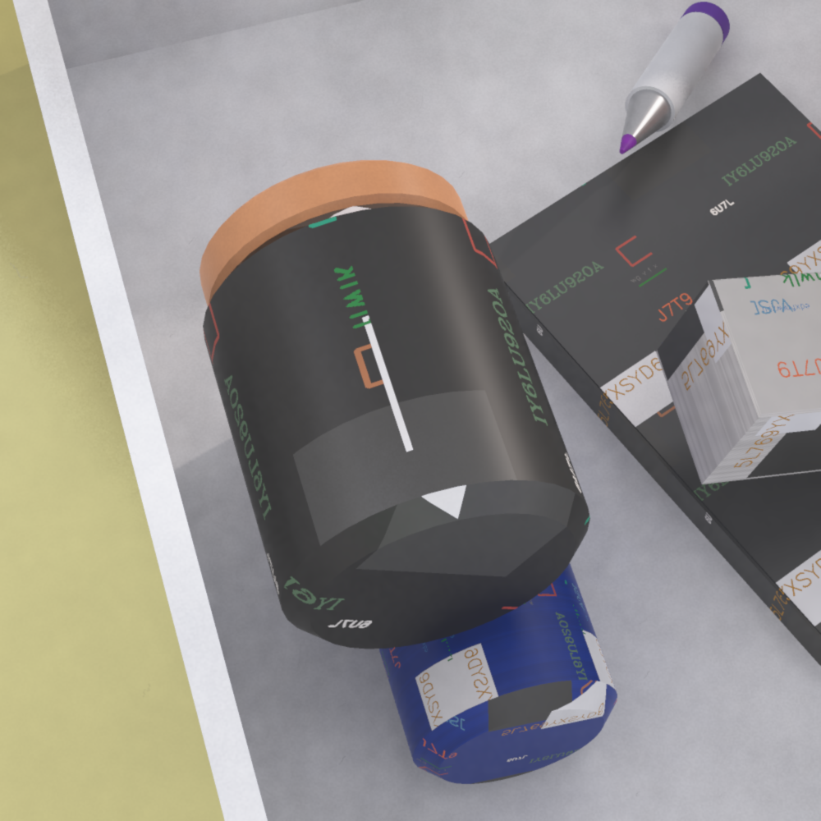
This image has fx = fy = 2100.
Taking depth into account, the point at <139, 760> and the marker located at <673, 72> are 288 millimetres apart.
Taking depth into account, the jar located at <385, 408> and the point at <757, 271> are 213 millimetres apart.
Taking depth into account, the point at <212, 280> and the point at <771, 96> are 246 millimetres apart.
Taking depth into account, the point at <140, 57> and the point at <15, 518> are 184 millimetres apart.
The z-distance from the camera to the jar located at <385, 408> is 521 millimetres.
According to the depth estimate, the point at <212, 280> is 573 millimetres from the camera.
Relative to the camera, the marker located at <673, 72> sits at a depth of 707 millimetres.
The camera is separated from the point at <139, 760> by 630 millimetres.
